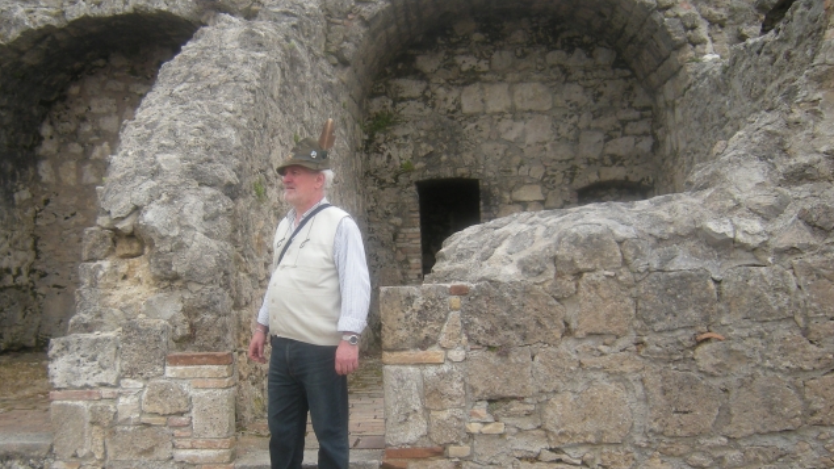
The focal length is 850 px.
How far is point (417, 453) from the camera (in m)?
4.12
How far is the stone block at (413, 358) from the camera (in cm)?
400.9
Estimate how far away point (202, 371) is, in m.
4.08
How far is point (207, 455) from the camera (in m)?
4.12
